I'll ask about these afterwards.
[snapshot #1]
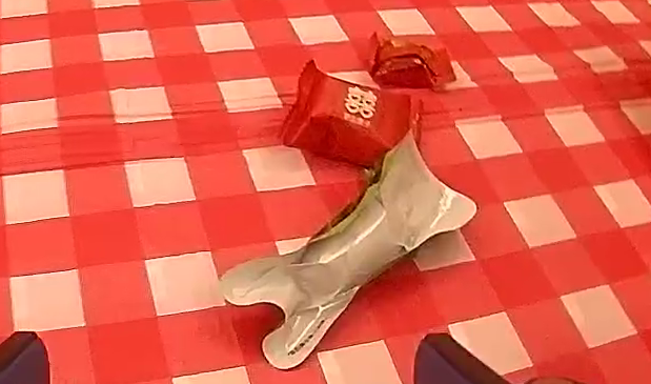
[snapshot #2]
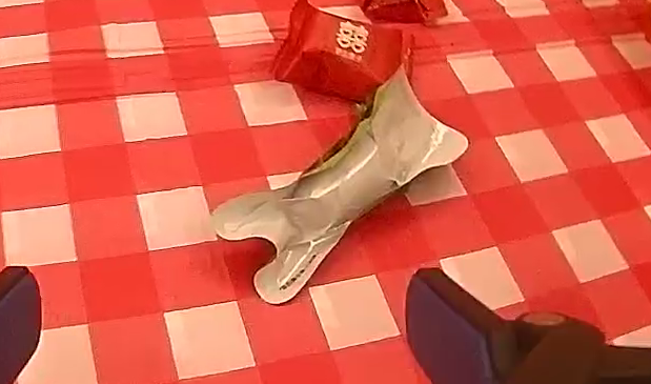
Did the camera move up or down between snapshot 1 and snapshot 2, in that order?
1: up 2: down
2
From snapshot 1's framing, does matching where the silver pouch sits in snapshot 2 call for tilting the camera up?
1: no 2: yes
1
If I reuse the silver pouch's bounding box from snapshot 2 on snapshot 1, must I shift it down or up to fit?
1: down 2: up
1
